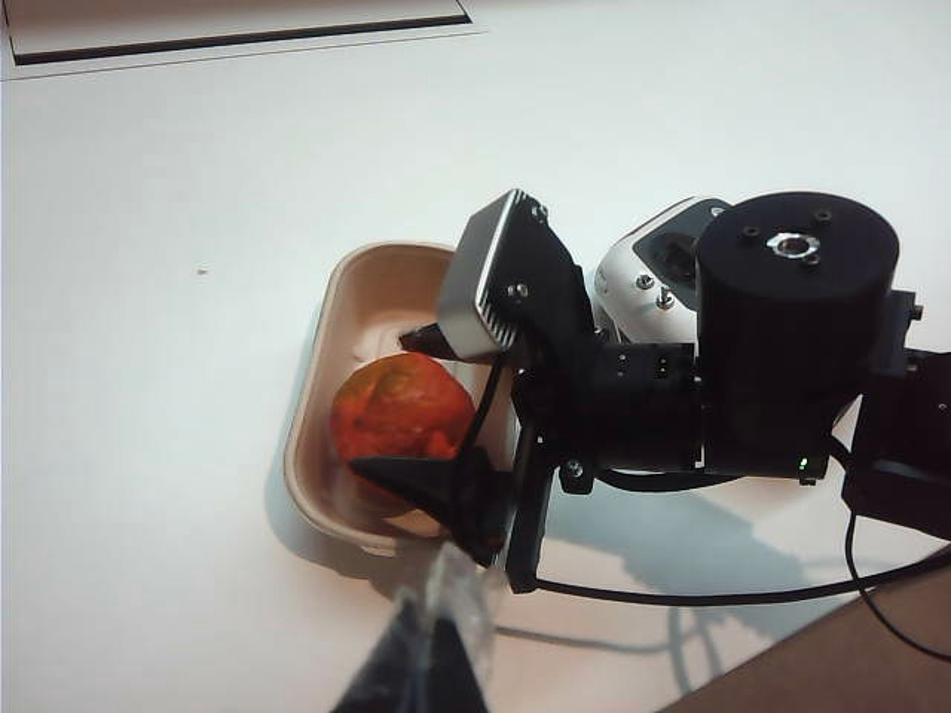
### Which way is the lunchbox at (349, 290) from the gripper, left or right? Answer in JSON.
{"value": "left"}

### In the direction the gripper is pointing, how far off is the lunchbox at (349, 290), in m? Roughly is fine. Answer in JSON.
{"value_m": 0.31}

